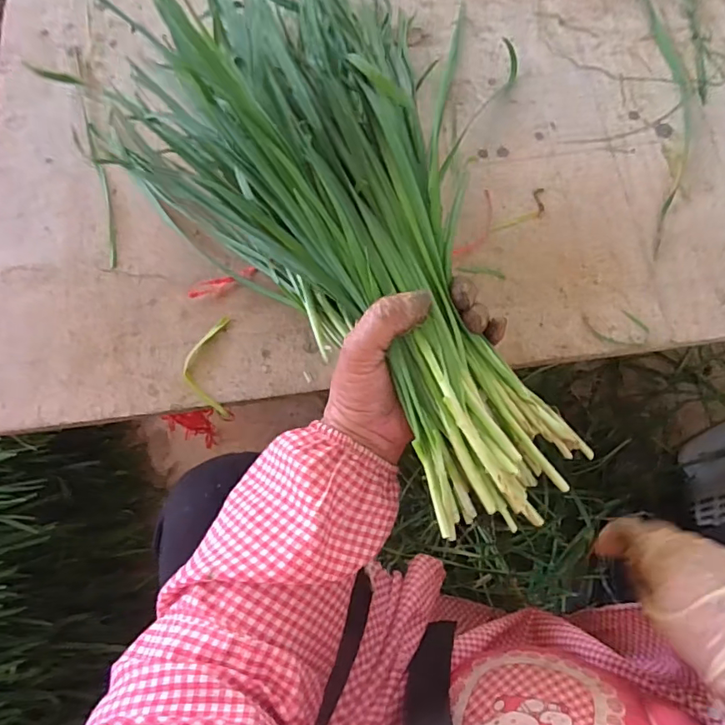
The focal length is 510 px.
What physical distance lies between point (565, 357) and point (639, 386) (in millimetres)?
469

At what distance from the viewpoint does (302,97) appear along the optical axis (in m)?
0.33

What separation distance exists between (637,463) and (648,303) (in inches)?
16.16

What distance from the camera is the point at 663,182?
0.48 m

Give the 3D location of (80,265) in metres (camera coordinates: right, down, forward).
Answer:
(-0.256, -0.085, 0.497)

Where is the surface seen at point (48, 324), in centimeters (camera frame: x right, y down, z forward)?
(-27.6, -3.0, 47.8)

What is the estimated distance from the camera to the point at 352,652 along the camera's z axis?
1.083 feet

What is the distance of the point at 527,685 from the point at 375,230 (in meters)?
0.30

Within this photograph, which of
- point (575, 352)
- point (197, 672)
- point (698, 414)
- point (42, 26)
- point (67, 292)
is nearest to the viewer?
point (197, 672)

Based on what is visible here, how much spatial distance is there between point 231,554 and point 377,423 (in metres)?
0.11

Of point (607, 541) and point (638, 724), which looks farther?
point (607, 541)

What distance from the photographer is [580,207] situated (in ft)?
1.56

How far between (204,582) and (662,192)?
49.9cm

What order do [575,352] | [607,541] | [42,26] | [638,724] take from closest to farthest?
[638,724]
[607,541]
[575,352]
[42,26]

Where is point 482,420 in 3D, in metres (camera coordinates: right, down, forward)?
(0.068, 0.033, 0.278)

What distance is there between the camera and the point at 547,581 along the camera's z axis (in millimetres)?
669

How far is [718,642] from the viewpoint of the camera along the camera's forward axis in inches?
10.02

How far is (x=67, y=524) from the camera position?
63.9cm

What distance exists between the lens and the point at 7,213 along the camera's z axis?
1.697 ft

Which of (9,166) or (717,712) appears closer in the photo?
(717,712)

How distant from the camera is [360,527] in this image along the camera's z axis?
30.3 cm

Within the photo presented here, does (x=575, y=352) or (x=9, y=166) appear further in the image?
(x=9, y=166)

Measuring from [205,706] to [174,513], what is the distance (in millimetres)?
138
